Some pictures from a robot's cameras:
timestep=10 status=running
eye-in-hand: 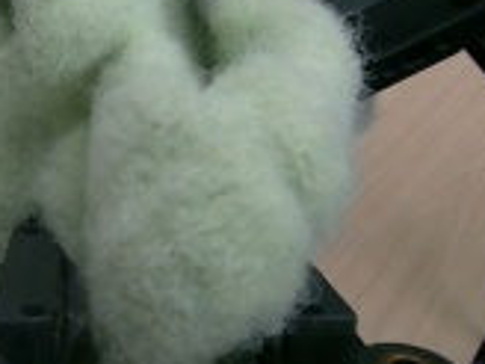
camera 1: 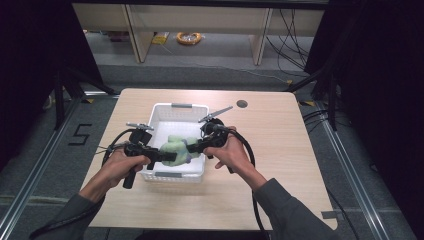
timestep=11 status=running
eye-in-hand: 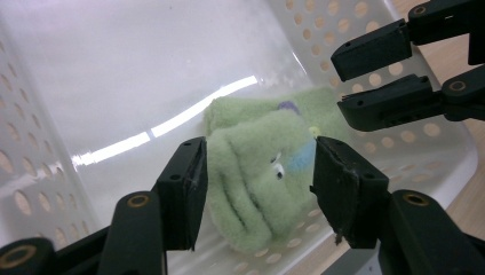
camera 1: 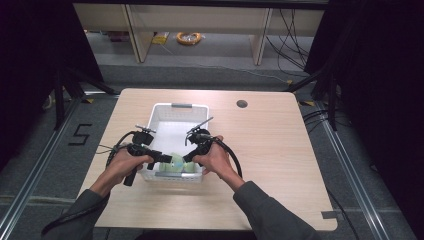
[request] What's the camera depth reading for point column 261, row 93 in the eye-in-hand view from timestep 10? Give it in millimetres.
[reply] 77 mm
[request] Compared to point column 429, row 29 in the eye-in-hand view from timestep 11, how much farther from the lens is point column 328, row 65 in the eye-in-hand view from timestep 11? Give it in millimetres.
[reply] 67 mm
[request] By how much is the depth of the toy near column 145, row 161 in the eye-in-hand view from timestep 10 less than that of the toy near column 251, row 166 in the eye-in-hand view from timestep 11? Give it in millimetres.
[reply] 55 mm
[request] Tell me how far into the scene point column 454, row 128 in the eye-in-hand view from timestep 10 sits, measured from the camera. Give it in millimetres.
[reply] 500 mm
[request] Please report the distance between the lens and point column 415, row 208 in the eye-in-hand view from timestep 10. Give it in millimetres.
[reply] 424 mm
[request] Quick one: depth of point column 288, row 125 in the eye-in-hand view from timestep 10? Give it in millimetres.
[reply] 75 mm
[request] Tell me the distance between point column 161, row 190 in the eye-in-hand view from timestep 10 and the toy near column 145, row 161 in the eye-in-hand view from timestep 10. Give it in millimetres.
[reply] 4 mm
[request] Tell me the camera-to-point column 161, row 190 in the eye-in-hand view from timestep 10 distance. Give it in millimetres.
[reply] 71 mm
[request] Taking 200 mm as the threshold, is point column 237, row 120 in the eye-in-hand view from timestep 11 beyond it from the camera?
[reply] nope
